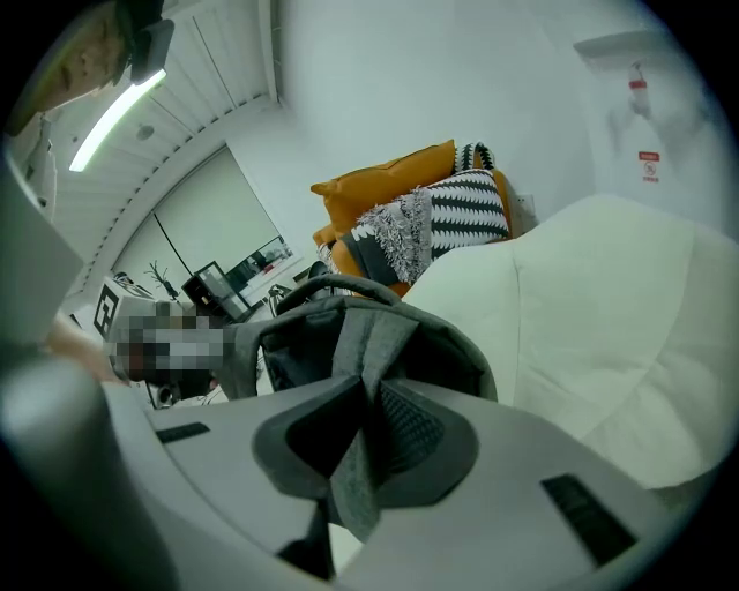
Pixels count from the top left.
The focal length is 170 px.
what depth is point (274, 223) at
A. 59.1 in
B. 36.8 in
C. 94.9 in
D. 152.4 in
C.
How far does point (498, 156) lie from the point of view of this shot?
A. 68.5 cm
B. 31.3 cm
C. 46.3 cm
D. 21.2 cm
C.
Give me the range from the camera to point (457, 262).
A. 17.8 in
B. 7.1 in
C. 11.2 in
C.
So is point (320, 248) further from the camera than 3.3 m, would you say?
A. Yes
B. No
B.
